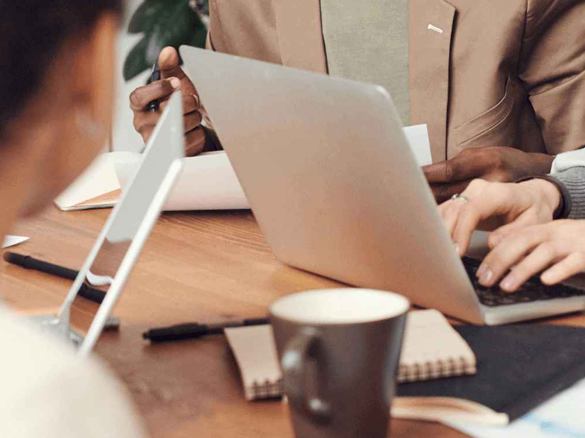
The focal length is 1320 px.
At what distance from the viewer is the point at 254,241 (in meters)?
1.56

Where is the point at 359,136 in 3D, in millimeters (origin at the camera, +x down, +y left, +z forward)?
(-70, -57, 1129)

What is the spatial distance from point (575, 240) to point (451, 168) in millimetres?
475

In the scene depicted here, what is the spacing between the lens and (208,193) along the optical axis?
5.53 ft

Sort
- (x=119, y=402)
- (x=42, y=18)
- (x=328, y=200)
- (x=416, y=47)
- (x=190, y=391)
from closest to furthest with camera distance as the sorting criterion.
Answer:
(x=119, y=402), (x=42, y=18), (x=190, y=391), (x=328, y=200), (x=416, y=47)

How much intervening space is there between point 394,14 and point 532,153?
398mm

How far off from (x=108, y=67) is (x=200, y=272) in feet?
2.53

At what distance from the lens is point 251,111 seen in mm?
1284

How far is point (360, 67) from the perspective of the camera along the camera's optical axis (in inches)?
89.6

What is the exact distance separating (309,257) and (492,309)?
265mm

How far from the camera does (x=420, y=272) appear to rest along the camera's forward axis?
1.17 m

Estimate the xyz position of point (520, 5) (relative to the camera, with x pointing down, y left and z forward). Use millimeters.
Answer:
(-343, -366, 2115)

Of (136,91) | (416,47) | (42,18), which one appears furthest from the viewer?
(416,47)

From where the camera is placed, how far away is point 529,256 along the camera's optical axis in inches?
49.4

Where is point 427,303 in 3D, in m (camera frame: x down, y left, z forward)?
(0.08, -0.12, 1.20)

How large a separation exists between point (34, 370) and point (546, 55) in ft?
6.01

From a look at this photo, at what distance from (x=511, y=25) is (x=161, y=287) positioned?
38.9 inches

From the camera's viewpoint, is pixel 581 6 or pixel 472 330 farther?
pixel 581 6

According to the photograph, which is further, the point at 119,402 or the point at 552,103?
the point at 552,103

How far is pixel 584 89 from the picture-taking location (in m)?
2.13

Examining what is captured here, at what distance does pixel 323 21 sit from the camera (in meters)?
2.26

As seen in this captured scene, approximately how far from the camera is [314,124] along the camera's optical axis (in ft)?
3.89

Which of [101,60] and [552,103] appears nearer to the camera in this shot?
[101,60]
